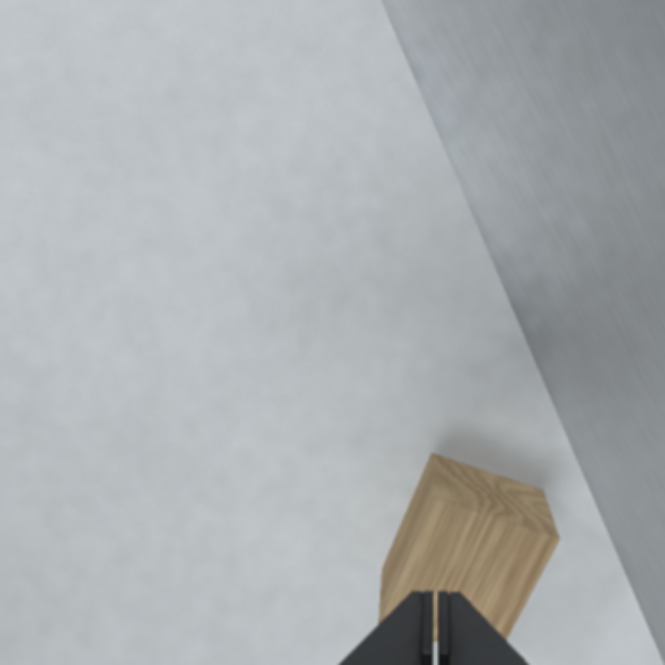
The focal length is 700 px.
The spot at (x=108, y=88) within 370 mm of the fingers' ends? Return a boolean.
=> true
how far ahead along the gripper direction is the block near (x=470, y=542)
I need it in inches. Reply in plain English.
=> Counting only the direction the gripper points, the block near (x=470, y=542) is ahead of the jaw tips by 1.8 in.
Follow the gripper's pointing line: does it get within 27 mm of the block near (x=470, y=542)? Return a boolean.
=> true
